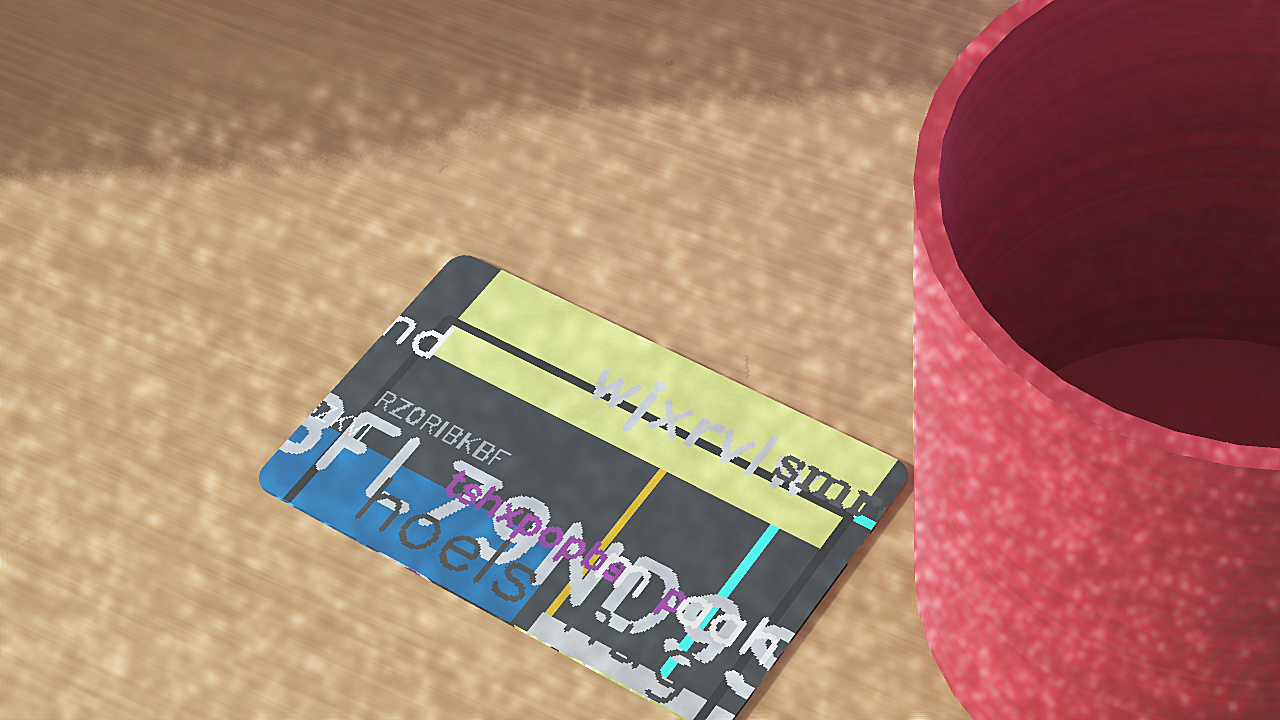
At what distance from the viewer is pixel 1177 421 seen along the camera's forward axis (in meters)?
0.392

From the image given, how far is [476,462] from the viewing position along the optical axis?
0.402m

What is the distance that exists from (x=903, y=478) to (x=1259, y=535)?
10.0cm

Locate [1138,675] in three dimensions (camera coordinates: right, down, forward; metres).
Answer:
(0.062, 0.039, 0.327)

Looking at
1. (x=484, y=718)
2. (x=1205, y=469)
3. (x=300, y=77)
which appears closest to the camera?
(x=1205, y=469)

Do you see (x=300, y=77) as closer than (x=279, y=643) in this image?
No

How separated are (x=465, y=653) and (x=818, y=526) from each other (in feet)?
0.181

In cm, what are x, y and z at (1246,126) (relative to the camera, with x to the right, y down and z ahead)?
(8.4, -3.2, 36.4)

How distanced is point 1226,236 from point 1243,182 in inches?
0.47

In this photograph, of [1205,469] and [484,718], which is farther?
[484,718]

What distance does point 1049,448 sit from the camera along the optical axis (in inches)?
11.95

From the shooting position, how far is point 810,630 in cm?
37.9

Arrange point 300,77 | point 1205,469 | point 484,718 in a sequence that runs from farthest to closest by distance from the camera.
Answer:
point 300,77 > point 484,718 > point 1205,469

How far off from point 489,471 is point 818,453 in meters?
0.050

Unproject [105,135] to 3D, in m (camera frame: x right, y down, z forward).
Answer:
(-0.092, -0.039, 0.453)

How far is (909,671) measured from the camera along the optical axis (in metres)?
0.373

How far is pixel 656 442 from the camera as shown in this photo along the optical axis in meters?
0.401

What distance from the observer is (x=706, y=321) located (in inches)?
16.39

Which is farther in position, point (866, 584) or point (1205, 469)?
point (866, 584)

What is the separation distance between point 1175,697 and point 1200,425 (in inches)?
2.84

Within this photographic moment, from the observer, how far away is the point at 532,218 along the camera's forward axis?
0.433m

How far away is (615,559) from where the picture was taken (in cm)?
38.9

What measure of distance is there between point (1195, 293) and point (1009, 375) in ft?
0.332
